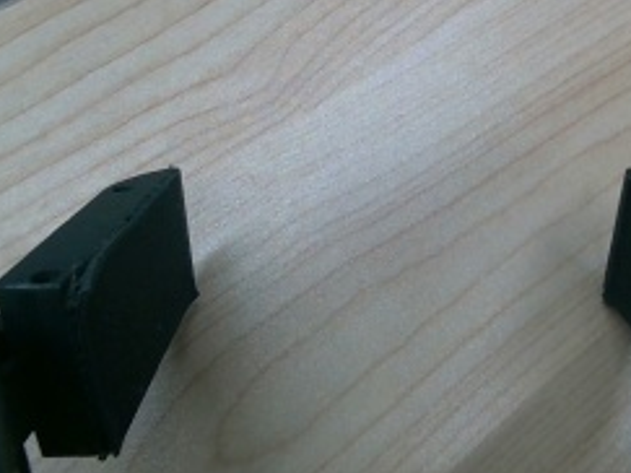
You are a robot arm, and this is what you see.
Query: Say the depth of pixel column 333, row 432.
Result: around 92 mm
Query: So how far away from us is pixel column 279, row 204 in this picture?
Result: around 109 mm
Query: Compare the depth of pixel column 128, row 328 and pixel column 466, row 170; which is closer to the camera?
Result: pixel column 128, row 328
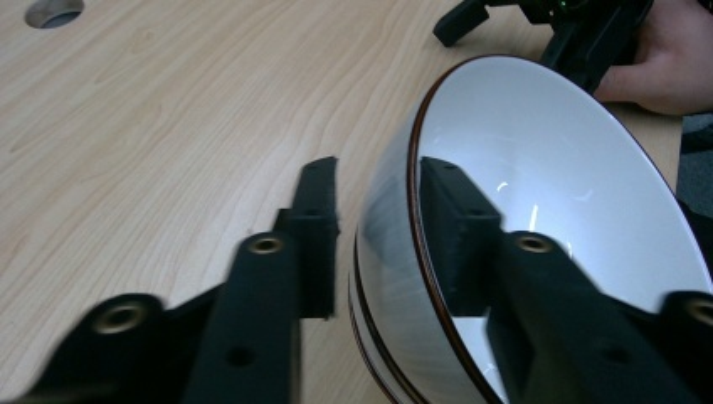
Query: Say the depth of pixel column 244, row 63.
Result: around 293 mm
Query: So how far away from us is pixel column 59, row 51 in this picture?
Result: around 298 mm
